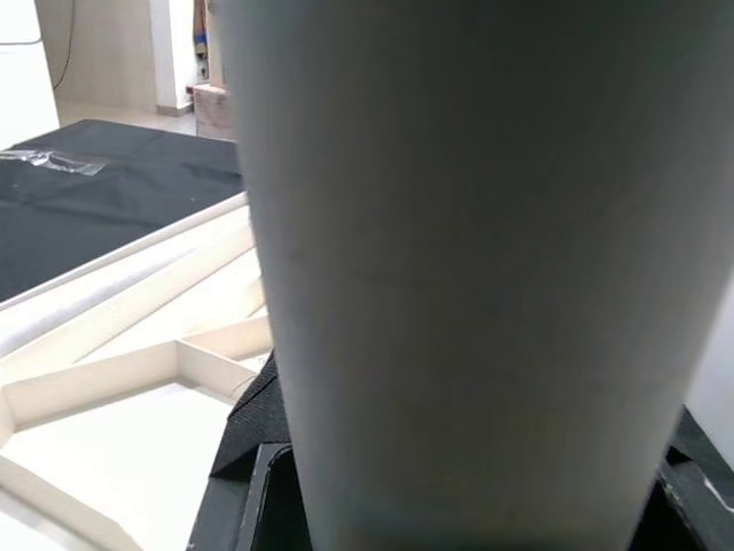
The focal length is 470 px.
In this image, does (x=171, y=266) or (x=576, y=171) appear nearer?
(x=576, y=171)

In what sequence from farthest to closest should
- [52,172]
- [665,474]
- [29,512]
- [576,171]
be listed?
[52,172] → [29,512] → [665,474] → [576,171]

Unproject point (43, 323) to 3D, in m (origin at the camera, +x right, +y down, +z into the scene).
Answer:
(-0.229, 0.037, 0.327)

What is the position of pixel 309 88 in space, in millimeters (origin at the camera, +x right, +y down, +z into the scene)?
(-5, -16, 41)

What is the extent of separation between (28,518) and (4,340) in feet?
0.39

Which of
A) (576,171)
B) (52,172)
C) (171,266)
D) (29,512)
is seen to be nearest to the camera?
(576,171)

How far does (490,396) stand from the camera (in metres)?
0.05

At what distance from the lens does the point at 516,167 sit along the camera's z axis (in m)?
0.04

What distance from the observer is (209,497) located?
61 mm

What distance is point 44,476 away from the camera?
0.25 metres

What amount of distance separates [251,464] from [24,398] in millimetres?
300

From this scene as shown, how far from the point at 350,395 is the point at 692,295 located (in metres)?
0.04

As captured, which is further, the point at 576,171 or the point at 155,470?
the point at 155,470

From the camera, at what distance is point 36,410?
29.0cm

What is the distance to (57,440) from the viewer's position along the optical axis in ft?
0.93

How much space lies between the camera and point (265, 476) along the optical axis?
62 mm

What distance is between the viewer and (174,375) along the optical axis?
13.17 inches

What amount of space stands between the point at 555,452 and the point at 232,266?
478 millimetres

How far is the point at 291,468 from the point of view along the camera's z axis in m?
0.07

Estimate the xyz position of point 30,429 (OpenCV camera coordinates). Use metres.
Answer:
(-0.208, 0.098, 0.286)

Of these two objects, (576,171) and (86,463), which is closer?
(576,171)

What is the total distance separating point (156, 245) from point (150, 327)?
104 mm
